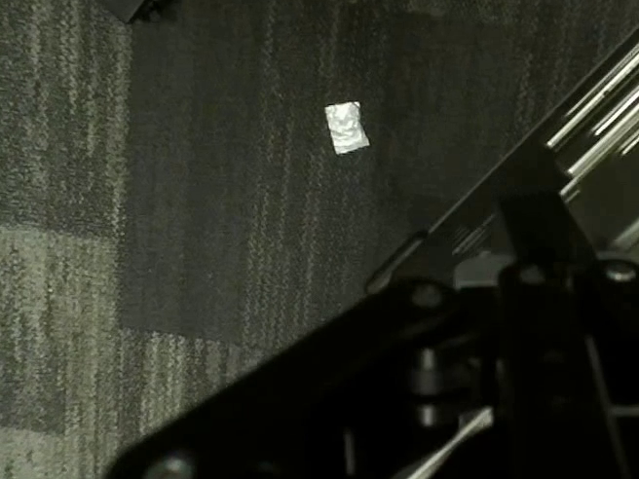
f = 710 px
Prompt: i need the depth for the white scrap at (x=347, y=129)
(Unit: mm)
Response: 992 mm.

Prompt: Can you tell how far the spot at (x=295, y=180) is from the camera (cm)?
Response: 103.0 cm.

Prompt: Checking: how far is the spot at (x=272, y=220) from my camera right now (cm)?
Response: 105.4 cm.

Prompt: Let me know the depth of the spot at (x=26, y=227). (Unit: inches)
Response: 45.2 in.

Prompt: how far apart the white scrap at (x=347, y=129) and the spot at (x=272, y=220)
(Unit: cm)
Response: 17.5 cm.

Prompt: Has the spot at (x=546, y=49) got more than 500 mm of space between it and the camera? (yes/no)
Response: Yes.

